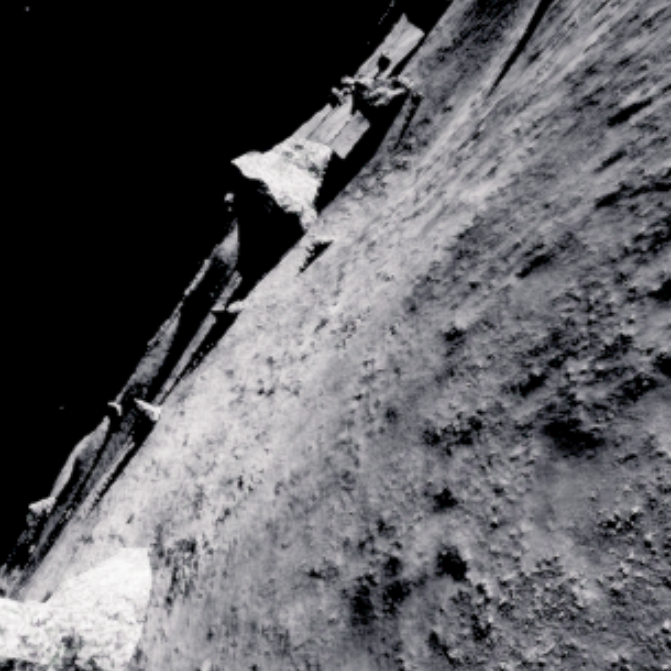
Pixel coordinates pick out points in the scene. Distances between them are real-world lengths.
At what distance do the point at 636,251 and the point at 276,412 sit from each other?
52.4 ft

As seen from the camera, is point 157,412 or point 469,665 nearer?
point 469,665

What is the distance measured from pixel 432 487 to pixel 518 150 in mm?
9585

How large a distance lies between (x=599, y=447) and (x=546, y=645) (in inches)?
77.6

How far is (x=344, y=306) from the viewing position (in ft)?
84.2

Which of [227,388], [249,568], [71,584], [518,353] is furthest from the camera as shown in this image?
[227,388]

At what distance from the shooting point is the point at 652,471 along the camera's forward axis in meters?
6.22

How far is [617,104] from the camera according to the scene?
38.5 ft

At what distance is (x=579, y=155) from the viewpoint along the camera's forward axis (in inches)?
476

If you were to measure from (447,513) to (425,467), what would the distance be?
1445 mm

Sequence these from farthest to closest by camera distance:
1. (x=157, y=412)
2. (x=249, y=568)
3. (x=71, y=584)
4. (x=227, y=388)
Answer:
(x=157, y=412), (x=227, y=388), (x=71, y=584), (x=249, y=568)

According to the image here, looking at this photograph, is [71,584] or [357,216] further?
[357,216]

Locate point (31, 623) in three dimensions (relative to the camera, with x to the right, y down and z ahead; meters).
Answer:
(-7.04, 6.79, 18.59)

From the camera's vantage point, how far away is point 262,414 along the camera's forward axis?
80.7 ft

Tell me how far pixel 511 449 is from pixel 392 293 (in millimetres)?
11142

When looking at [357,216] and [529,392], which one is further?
[357,216]

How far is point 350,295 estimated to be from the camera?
1030 inches

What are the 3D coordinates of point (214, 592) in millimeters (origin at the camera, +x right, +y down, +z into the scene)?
(-2505, 5601, 16504)

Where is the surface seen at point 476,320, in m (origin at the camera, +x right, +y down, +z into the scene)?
(2.53, -0.30, 12.11)

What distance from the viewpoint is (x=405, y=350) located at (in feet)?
49.1

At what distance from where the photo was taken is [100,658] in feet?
61.6

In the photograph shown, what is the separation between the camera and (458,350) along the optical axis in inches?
475

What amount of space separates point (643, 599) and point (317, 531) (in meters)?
8.28
